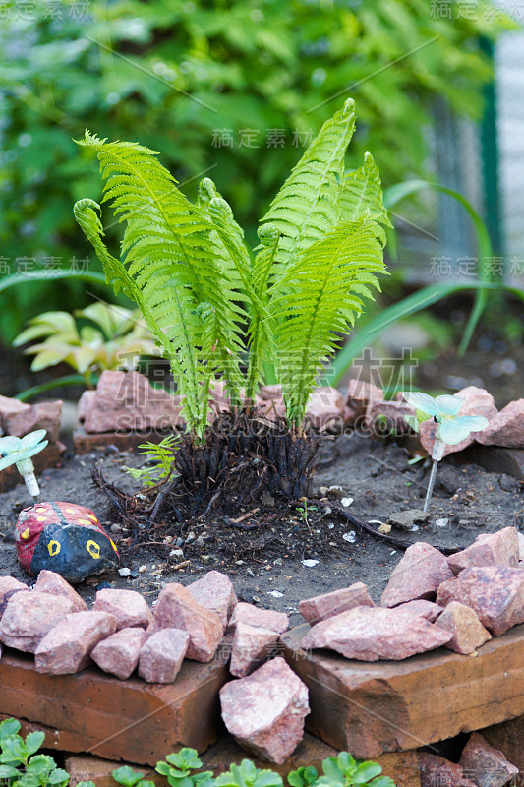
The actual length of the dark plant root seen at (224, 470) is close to 0.24 m.
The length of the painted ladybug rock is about 0.11 m.
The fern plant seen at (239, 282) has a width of 0.30 m.
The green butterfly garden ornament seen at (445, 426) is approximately 0.08 m in width.
